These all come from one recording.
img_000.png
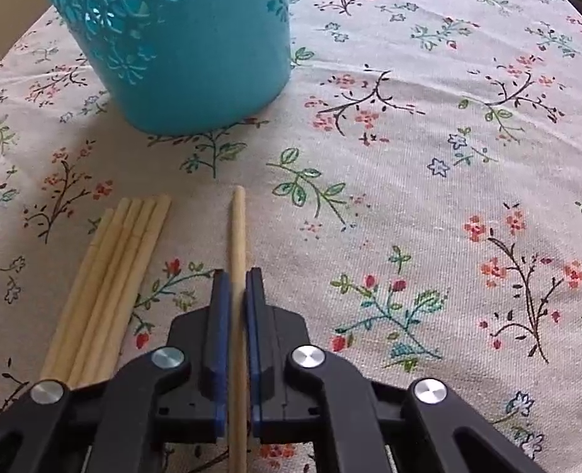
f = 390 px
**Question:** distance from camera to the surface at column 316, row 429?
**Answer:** 71 millimeters

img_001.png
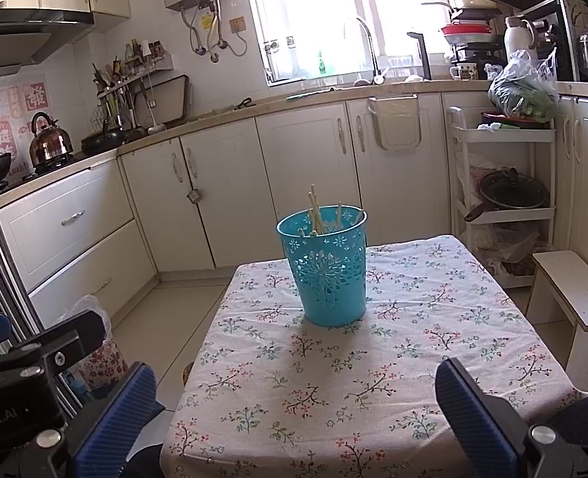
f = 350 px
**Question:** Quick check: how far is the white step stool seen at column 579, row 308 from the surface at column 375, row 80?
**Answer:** 1304 millimeters

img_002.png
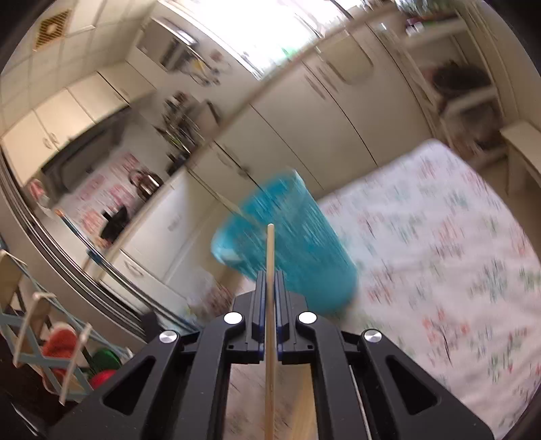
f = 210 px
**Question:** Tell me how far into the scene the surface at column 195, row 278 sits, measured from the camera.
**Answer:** 1049 millimeters

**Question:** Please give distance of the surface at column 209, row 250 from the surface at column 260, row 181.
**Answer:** 592 millimeters

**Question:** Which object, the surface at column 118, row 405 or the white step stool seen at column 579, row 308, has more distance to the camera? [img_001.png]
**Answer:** the white step stool seen at column 579, row 308

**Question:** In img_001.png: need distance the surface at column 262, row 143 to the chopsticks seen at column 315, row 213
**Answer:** 921 millimeters

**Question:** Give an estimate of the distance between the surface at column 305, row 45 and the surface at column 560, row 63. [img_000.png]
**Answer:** 165 millimeters

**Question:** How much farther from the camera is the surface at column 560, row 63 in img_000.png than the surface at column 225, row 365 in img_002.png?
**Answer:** 120 millimeters

